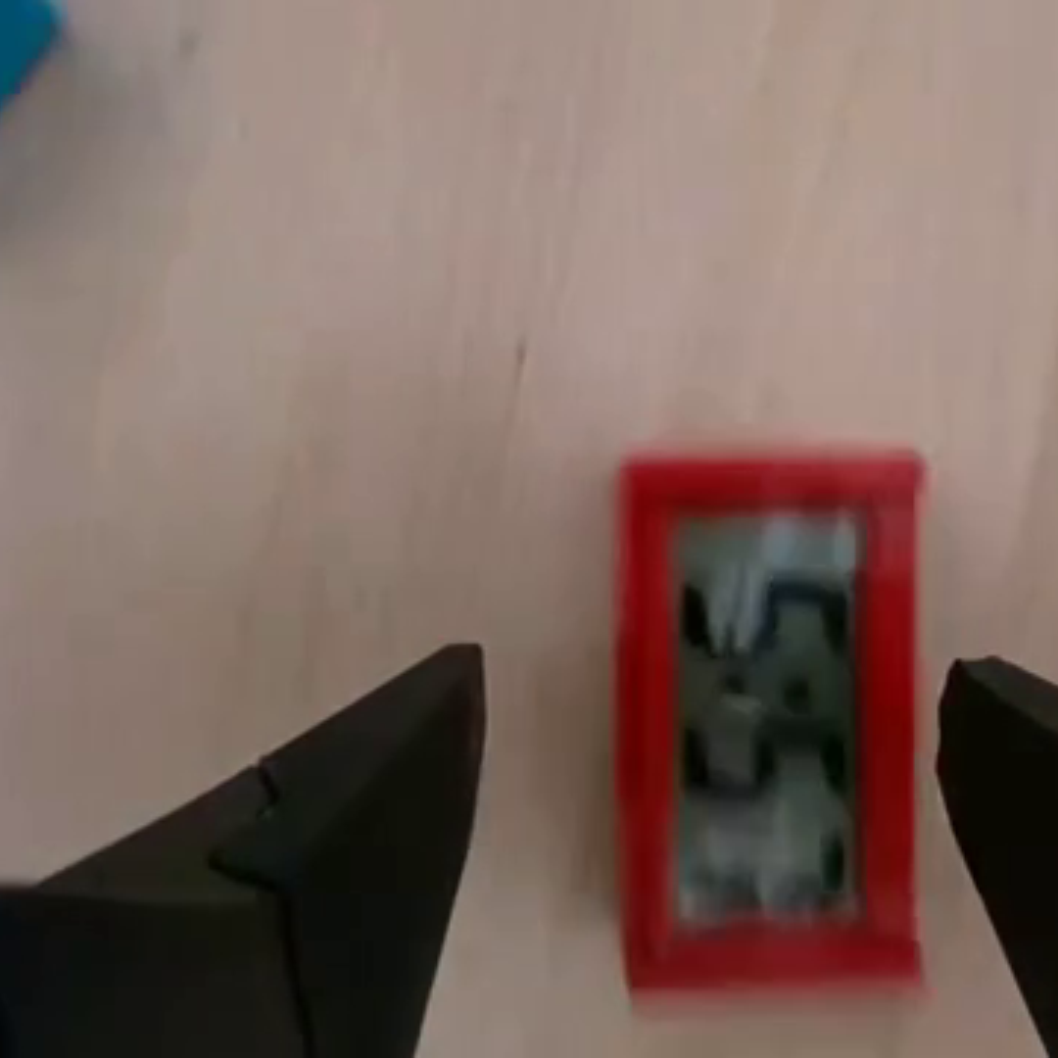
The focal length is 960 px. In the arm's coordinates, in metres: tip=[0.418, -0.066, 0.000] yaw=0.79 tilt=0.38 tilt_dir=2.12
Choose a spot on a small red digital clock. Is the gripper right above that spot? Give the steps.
Small red digital clock: pixel (771, 706)
Spot straight below the gripper: (719, 684)
Error right in the picture ≈ 0.006 m
Error up in the picture ≈ -0.003 m
Picture right, in the arm's axes = (cos(yaw), sin(yaw)) = (cos(0.79), sin(0.79)) = (0.704, 0.710)
Picture up, in the arm's axes = (-sin(yaw), cos(yaw)) = (-0.710, 0.704)
Move = error right × picture right + error up × picture up = 0.006 × (0.704, 0.710) + (-0.003) × (-0.710, 0.704) = (0.006, 0.002) m
New position = tip + move = (0.418, -0.066) + (0.006, 0.002) = (0.424, -0.064) m
Distance to move = √(0.006² + 0.002²) = 0.006 m
Lined up (within 0.02 m)? 0.006 < 0.02, so yes
